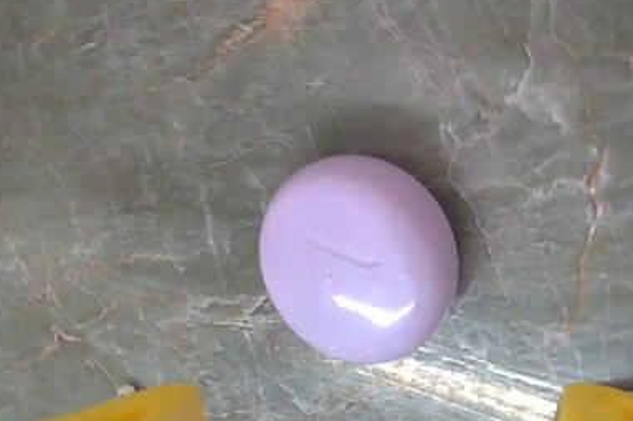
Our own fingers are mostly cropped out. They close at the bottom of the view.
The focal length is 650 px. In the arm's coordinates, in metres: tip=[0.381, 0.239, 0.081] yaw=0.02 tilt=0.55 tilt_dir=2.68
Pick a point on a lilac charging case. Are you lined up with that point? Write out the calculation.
Lilac charging case: pixel (359, 258)
Going straight down, the gripper lands at: (513, 273)
Error right in the image: about -0.028 m
Error up in the image: about 0.007 m
Image right, in the arm's axes = (cos(yaw), sin(yaw)) = (cos(0.02), sin(0.02)) = (1.000, 0.020)
Image up, in the arm's axes = (-sin(yaw), cos(yaw)) = (-0.020, 1.000)
Move = error right * image right + error up * image up = -0.028 * (1.000, 0.020) + 0.007 * (-0.020, 1.000) = (-0.028, 0.006) m
New position = tip + move = (0.381, 0.239) + (-0.028, 0.006) = (0.353, 0.245) m
Length of the move = sqrt((-0.028)^2 + 0.006^2) = 0.029 m
Lined up (within 0.02 m)? 0.029 >= 0.02, so no
